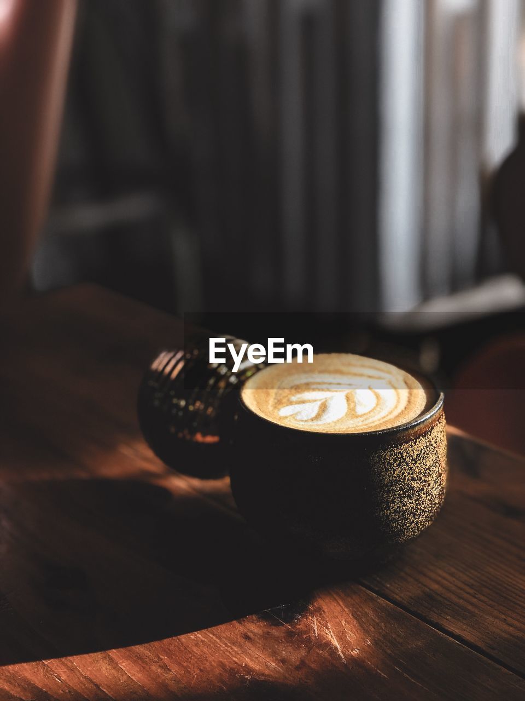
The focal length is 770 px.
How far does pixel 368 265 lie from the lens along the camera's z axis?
5.56 ft

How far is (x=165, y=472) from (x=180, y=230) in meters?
1.29

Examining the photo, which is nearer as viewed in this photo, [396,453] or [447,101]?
[396,453]

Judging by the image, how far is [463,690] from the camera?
0.94 feet

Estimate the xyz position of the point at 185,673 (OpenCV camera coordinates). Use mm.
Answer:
(-30, 126, 299)

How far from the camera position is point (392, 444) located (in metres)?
0.31

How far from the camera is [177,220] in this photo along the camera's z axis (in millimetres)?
1685

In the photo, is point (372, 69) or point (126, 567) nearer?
point (126, 567)

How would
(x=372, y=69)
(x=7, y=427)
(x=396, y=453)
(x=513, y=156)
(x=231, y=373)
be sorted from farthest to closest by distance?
1. (x=372, y=69)
2. (x=513, y=156)
3. (x=7, y=427)
4. (x=231, y=373)
5. (x=396, y=453)

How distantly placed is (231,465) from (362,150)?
4.48 ft

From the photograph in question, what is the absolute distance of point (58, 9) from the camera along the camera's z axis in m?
0.87

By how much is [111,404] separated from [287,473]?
239 millimetres

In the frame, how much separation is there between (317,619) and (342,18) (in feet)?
4.74

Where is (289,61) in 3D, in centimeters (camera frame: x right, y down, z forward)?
(6, -62, 166)

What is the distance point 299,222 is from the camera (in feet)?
5.86

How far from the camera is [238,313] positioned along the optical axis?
1889 mm

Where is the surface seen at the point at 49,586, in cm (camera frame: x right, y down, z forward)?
(-10, 11, 35)

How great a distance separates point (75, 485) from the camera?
0.43 meters

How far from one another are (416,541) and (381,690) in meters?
0.09

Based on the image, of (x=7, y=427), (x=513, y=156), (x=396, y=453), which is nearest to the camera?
(x=396, y=453)

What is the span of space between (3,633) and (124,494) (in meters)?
0.11

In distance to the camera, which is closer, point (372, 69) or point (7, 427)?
point (7, 427)

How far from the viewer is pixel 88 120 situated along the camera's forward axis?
1.75 m
